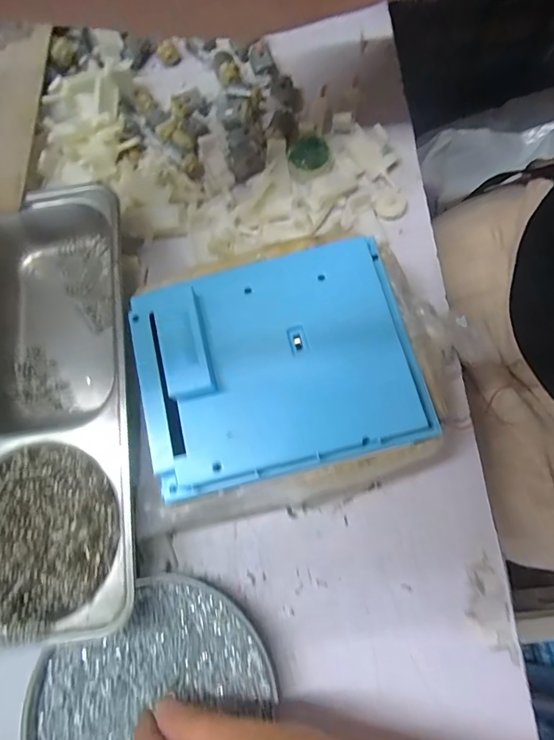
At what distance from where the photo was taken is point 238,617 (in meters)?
0.262

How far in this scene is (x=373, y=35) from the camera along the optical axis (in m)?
0.377

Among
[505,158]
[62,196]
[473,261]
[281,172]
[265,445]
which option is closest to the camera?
[265,445]

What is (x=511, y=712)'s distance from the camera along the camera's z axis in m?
0.249

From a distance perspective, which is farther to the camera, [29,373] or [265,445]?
[29,373]

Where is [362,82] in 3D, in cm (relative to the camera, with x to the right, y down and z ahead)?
(7.0, -23.6, 36.1)

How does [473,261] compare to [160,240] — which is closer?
[160,240]

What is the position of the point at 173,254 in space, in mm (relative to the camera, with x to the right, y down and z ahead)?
(-82, -91, 346)

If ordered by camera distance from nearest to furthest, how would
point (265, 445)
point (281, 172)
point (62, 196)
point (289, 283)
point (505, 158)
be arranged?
point (265, 445) < point (289, 283) < point (62, 196) < point (281, 172) < point (505, 158)

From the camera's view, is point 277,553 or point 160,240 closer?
point 277,553

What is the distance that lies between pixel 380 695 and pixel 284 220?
31.9 centimetres

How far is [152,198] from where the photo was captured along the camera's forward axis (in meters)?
0.337

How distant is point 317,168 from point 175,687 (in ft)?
1.168

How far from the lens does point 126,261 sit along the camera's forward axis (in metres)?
0.312

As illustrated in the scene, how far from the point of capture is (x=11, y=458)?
263 millimetres

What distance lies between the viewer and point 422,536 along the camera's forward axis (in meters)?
0.277

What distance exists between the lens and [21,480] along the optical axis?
26.1 centimetres

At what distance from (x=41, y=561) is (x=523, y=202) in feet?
1.491

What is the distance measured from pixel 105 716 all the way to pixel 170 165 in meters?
0.360

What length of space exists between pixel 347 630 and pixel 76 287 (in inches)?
11.65

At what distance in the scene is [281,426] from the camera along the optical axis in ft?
0.789

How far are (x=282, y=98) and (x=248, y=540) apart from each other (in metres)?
0.337

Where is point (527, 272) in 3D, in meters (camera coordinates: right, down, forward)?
(0.223, -0.087, 0.391)
